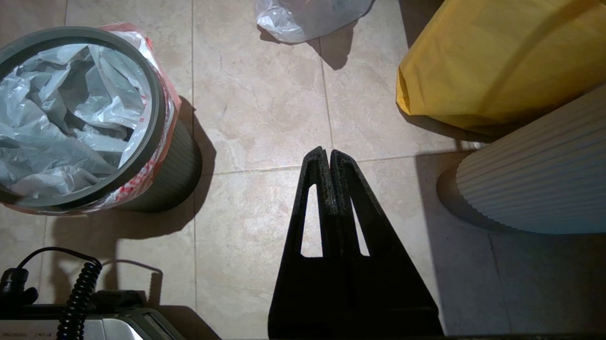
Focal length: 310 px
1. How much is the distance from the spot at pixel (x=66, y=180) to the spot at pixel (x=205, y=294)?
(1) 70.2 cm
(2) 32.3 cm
(2)
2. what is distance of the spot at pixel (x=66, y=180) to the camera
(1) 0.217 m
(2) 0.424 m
(2)
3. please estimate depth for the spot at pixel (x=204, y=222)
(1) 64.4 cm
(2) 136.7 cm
(1)
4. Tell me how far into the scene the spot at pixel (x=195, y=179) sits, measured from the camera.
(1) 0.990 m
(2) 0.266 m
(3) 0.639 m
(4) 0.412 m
(3)
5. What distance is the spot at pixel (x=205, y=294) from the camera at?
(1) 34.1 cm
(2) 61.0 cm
(2)
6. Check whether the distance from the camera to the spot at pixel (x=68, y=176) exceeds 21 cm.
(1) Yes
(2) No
(1)
